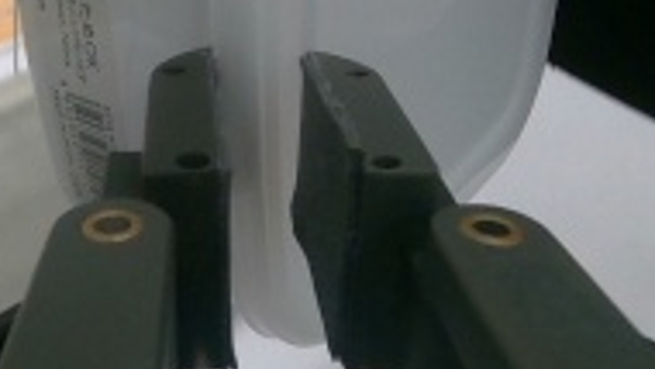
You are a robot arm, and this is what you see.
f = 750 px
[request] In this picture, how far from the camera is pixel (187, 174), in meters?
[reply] 0.081 m
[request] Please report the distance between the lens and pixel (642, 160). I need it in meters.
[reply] 0.535 m
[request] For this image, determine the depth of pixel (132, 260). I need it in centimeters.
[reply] 6.8 cm
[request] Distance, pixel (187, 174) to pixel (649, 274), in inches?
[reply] 16.7 in
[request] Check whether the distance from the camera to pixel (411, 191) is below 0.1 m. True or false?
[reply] True
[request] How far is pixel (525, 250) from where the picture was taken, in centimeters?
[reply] 7.6 cm
